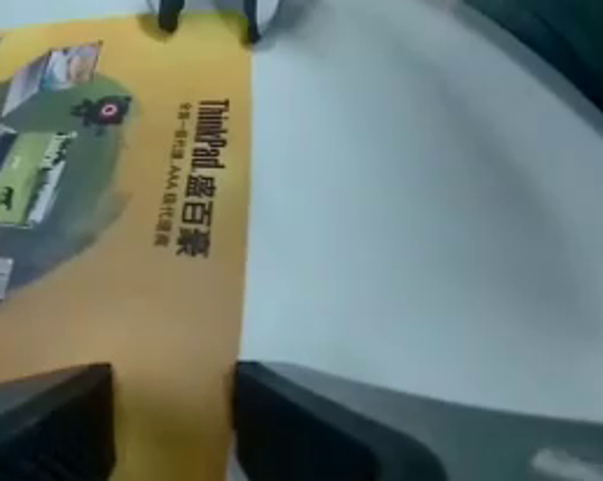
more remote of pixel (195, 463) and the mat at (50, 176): The mat at (50, 176).
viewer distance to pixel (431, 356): 13.2 cm.
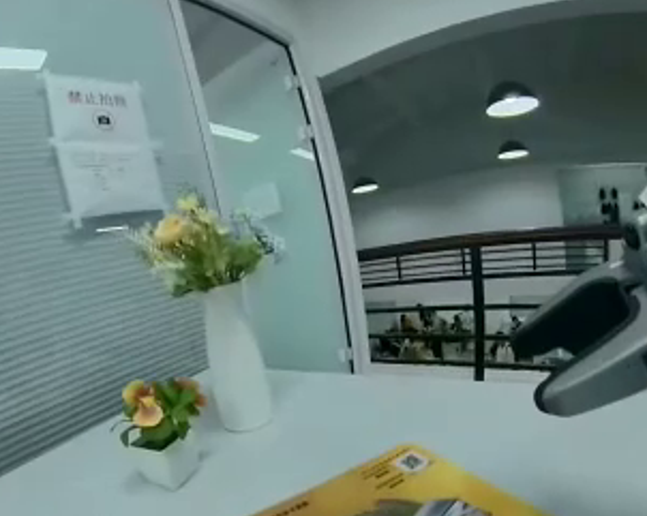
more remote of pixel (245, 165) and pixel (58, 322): Pixel (245, 165).
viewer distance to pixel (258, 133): 198.0 cm.
